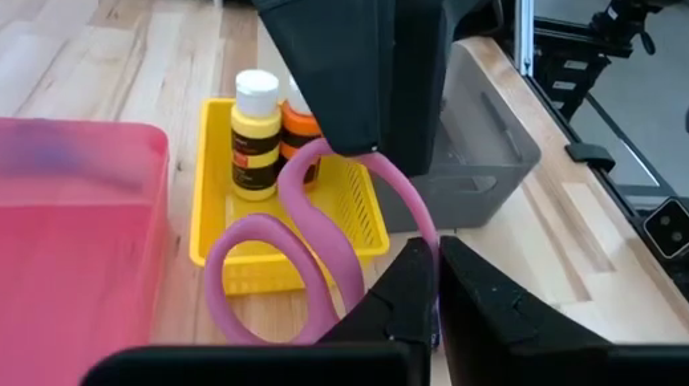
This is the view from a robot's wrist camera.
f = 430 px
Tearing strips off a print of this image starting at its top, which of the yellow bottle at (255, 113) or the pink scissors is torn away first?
the yellow bottle
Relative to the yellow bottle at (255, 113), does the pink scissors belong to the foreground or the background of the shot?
the foreground
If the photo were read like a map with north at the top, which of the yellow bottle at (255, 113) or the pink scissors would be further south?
the pink scissors
